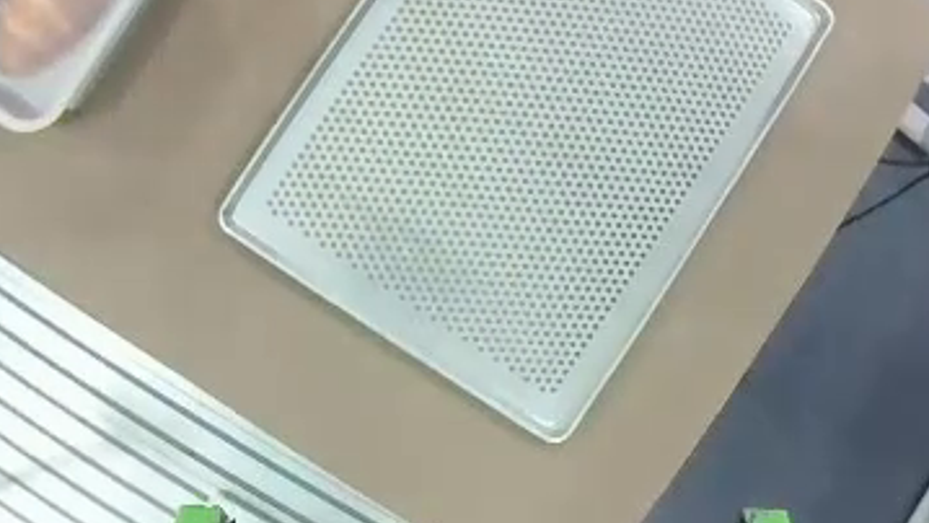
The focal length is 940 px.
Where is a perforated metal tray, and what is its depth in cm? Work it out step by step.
Pixel: (503, 159)
Endpoints: (364, 1), (702, 226)
Apparent size = sqrt((702 - 364)^2 + (226 - 1)^2) = 406 px
Actual size ≈ 30.4 cm
Distance = focal length * actual size / apparent size = 940 * 30.4 / 406 = 70.4 cm
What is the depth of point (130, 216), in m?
0.658
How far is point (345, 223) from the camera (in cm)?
67.5
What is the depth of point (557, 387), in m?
0.699
